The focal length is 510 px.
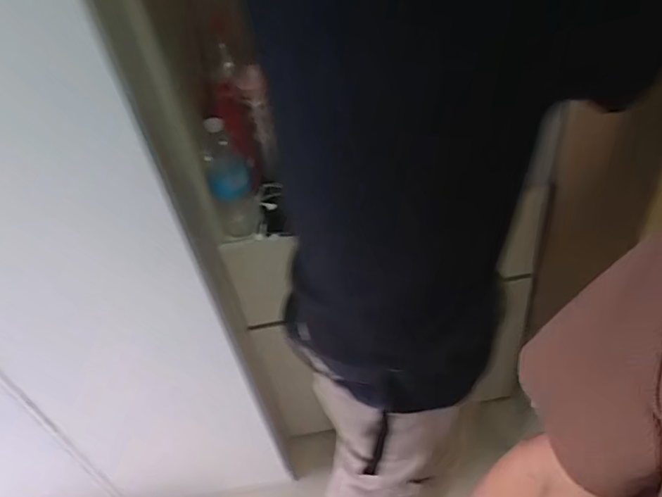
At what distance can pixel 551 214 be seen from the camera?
96.4cm

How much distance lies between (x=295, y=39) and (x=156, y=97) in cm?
51.2

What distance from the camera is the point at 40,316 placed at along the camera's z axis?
2.985 feet

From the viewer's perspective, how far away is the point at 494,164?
0.451 m

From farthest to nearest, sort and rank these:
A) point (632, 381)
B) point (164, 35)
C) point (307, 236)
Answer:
point (164, 35) > point (307, 236) > point (632, 381)

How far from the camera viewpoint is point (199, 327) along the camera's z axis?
95.6 cm

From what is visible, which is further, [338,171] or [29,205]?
[29,205]

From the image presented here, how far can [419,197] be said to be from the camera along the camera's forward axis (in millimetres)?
521

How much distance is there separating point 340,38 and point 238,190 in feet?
2.354

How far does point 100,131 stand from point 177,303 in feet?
1.116

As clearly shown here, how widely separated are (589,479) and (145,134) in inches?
24.56

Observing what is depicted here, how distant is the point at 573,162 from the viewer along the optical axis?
0.811m

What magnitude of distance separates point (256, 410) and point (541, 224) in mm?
706

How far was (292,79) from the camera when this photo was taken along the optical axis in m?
0.424

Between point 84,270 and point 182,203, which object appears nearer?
point 84,270

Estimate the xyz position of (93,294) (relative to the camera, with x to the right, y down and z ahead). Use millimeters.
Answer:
(-419, 81, 898)

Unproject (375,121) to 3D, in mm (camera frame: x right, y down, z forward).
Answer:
(35, -100, 401)

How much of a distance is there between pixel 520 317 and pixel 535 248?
0.303m

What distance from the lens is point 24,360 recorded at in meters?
0.961

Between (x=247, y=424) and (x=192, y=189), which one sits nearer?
(x=192, y=189)

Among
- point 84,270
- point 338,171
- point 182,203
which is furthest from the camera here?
point 182,203

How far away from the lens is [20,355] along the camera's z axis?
95.2 cm

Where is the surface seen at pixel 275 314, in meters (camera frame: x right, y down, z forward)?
(-0.125, 0.148, 1.143)
